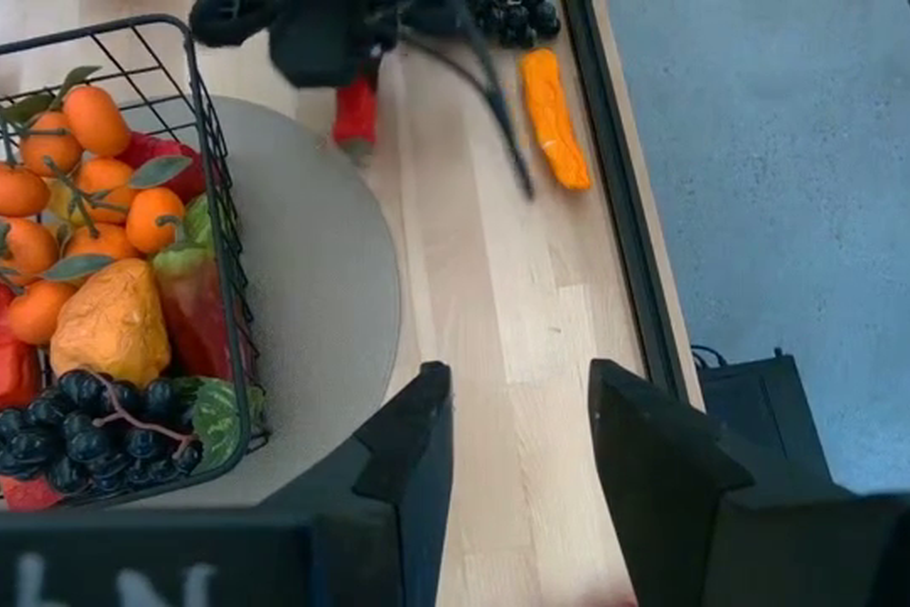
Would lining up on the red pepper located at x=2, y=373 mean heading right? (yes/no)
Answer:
No
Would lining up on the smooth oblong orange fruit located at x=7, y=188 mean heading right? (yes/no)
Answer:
No
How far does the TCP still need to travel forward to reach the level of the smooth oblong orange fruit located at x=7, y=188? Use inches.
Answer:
10.1 inches
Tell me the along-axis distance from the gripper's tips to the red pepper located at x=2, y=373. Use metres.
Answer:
0.202 metres
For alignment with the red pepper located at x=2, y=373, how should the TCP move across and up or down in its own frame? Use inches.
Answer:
Left by 11.7 inches; down by 4.1 inches
